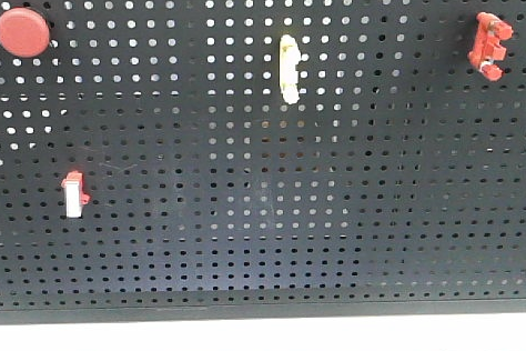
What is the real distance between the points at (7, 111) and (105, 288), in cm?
21.2
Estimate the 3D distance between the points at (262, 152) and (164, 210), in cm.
11.0
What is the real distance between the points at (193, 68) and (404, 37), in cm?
17.7
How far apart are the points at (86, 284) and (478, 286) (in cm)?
41.3
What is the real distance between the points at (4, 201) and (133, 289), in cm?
15.8
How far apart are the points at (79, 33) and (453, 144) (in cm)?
34.5
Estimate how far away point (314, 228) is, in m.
0.533
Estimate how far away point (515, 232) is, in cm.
54.4
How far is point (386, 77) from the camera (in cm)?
46.7
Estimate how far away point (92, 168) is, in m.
0.496
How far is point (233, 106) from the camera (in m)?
0.478
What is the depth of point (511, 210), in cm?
53.5
